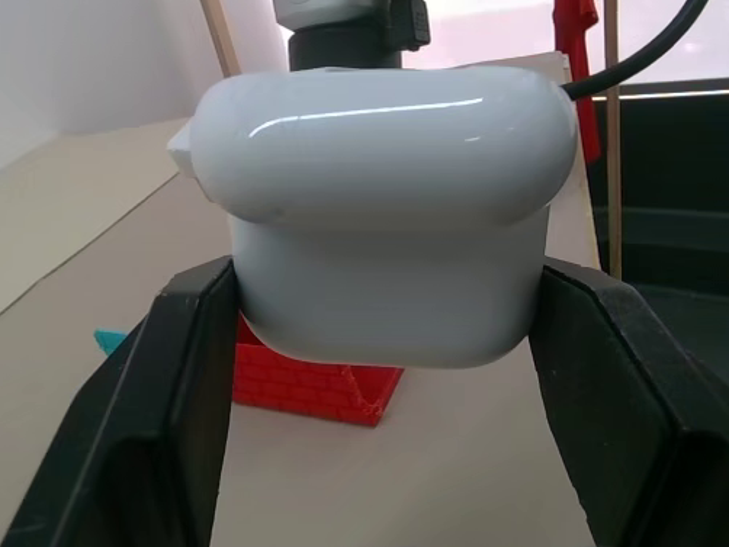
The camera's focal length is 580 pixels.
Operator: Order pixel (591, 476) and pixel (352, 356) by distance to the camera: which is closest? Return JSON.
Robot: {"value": "pixel (591, 476)"}
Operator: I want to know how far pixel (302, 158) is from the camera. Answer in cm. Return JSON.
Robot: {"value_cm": 7.3}
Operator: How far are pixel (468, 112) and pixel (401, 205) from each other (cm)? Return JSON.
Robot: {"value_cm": 1.4}
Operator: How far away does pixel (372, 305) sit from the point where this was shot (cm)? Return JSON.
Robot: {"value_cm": 9.1}
